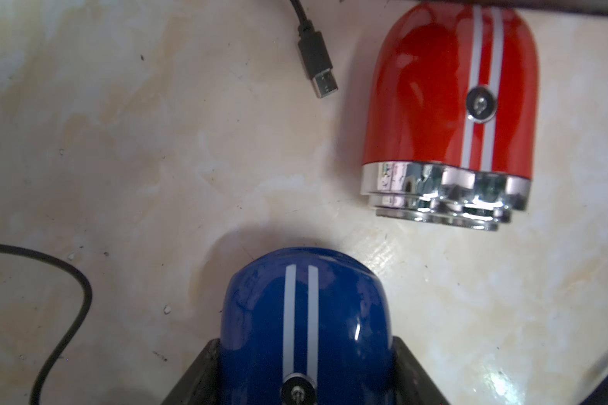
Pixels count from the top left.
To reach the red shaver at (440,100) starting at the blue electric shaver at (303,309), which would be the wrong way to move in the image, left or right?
left
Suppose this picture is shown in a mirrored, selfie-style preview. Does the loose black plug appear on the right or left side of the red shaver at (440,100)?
right
